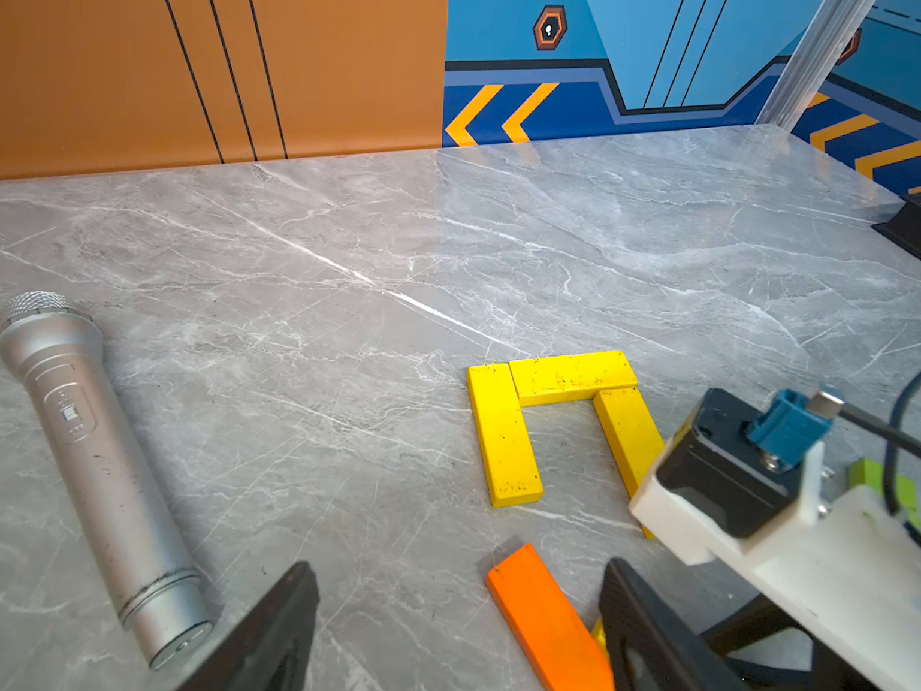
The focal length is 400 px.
**How far forward until the jaws are level with the green block at pixel (863, 470), in cm? A rough figure will do.**
about 14 cm

**how far to strafe and how far to raise or lower to aim at the orange block at pixel (564, 652)
[cm] A rough figure will do.**
right 5 cm; down 12 cm

**Forward gap along the tool axis between gripper tips and the orange block at pixel (564, 652), in cm? A rough figure will do.**
about 5 cm

